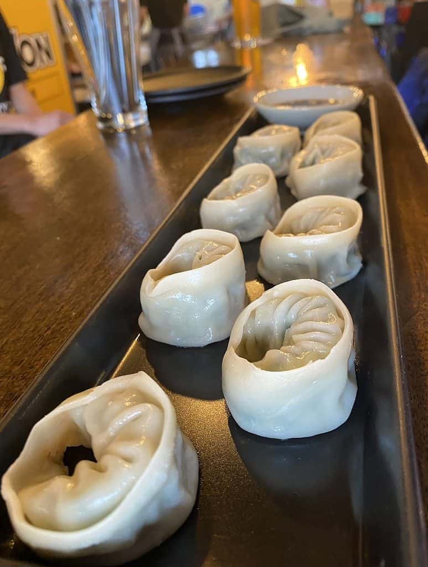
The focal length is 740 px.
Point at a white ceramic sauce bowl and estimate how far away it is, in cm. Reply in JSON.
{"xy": [302, 105], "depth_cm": 71.0}
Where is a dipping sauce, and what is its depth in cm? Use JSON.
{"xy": [307, 103], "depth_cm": 71.4}
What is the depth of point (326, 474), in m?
0.408
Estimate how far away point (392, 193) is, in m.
0.554
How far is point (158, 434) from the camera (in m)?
0.398
